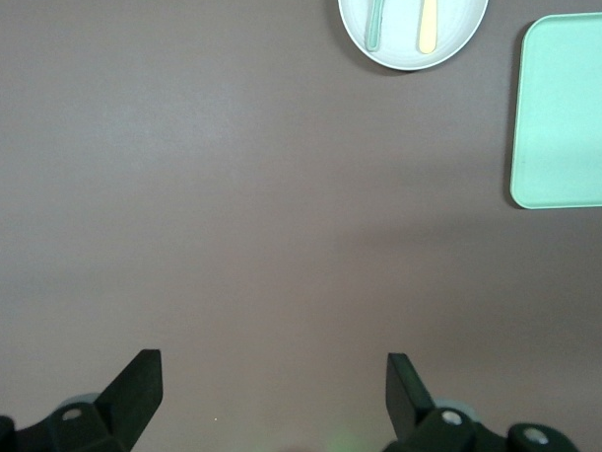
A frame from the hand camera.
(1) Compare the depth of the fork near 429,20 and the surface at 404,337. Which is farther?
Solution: the surface at 404,337
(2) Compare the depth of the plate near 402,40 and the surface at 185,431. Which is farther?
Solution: the surface at 185,431
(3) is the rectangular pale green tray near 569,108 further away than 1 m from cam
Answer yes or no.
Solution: no
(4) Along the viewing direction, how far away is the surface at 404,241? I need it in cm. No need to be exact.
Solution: 60 cm
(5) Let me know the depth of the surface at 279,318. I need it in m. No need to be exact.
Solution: 0.63 m
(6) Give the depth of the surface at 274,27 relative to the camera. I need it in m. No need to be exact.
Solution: 0.54 m
